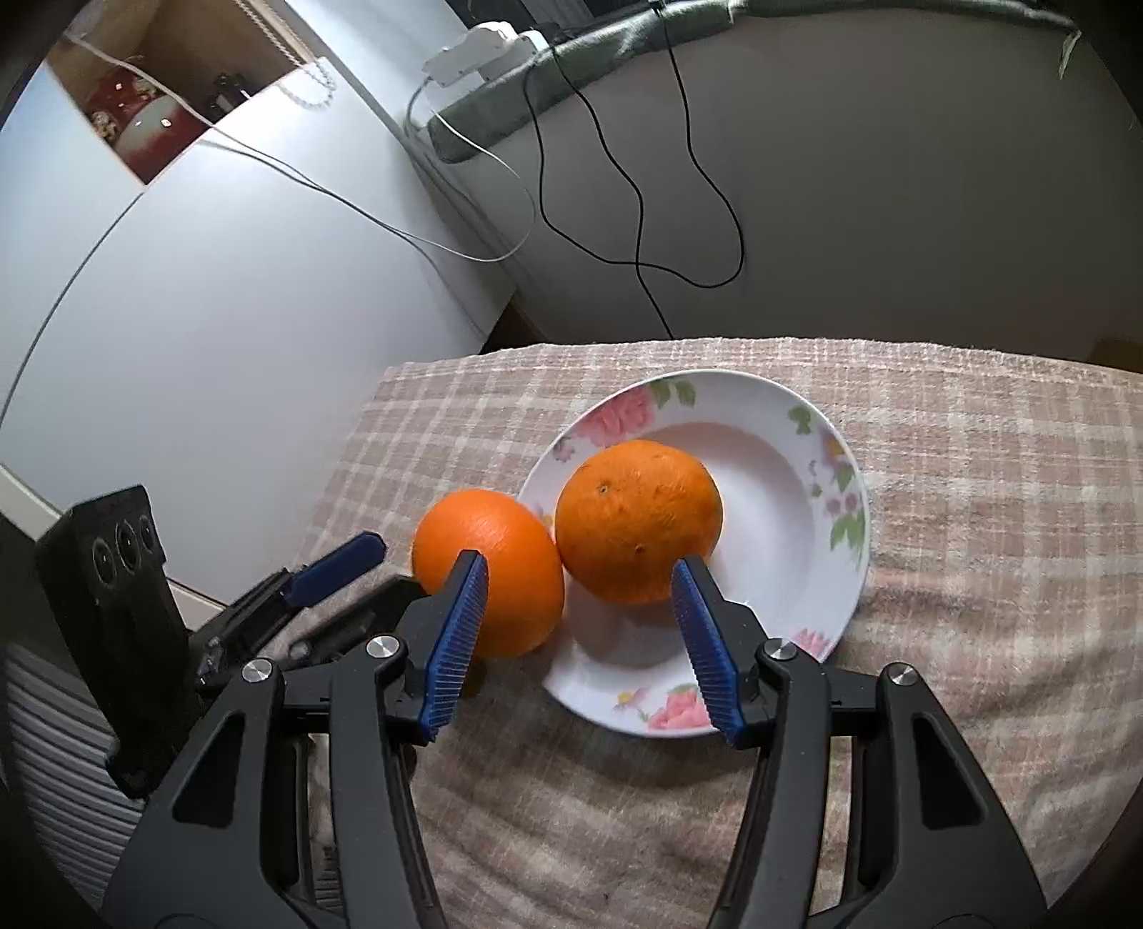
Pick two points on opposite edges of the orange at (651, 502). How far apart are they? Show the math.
Real size ~ 7.0 cm
Opposite edges: (577, 579), (695, 459)
Apparent size = sqrt((695 - 577)**2 + (579 - 459)**2) = 168 px
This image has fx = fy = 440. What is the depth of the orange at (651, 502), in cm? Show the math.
Depth = focal length * real size / apparent size = 440 * 7.0 / 168 = 18.3 cm
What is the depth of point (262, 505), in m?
0.401
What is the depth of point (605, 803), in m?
0.159
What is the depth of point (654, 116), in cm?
35.5
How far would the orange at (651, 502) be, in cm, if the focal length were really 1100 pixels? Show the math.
Depth = focal length * real size / apparent size = 1100 * 7.0 / 168 = 45.8 cm
